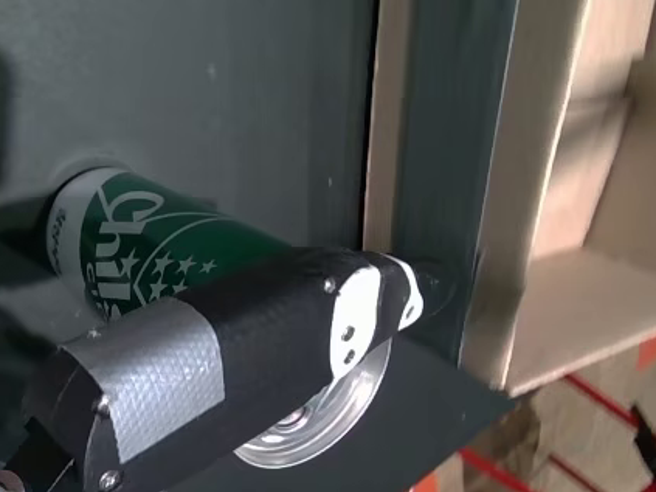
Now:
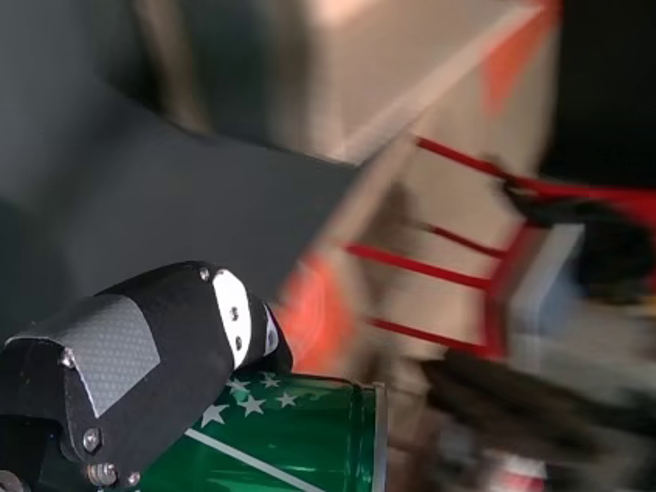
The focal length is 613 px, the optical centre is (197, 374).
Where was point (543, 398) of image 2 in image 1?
out of view
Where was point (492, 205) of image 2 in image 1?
[620, 454]
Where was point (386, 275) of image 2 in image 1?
[490, 489]
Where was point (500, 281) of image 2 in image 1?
out of view
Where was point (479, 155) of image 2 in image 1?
[620, 401]
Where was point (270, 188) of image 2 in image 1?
[424, 387]
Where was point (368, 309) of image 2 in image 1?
out of view
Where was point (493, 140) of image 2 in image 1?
[636, 390]
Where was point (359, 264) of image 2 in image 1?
[463, 467]
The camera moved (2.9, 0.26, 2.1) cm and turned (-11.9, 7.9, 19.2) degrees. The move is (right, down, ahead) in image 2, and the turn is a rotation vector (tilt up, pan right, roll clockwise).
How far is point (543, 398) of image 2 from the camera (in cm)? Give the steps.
Same point in image 1: out of view, so can't triangulate
Estimated depth ~ 202.3 cm
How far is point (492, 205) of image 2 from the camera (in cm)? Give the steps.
Same point in image 1: (620, 454)
Lens distortion: too large to triangulate
Estimated depth ~ 296.4 cm
